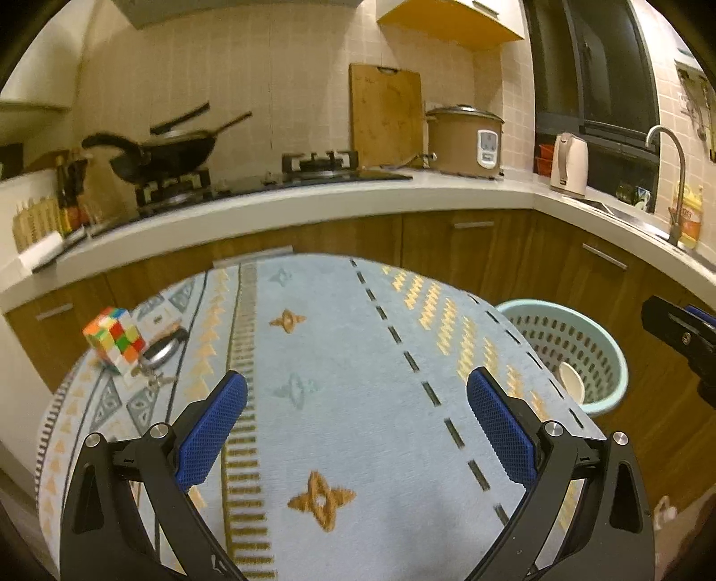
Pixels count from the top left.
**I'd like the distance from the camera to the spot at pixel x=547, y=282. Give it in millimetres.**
Maybe 677 millimetres.

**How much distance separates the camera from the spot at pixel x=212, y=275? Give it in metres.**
Approximately 0.396 metres.

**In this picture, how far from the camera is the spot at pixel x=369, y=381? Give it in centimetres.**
That's 22.8 centimetres.

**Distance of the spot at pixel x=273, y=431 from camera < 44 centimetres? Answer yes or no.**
Yes.

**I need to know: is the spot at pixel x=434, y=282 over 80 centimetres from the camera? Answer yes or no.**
No.

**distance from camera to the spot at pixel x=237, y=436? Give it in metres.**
It's 0.179 metres away.

